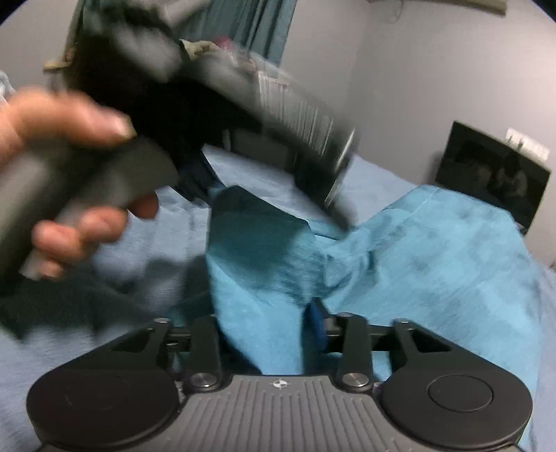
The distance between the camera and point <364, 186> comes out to 0.87 meters.
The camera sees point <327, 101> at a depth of 2.15 meters.
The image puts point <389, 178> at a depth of 1.09 meters.
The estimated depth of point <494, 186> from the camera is 1.30 meters.
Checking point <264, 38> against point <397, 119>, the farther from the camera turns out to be point <397, 119>.
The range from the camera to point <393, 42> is 1.67 meters.
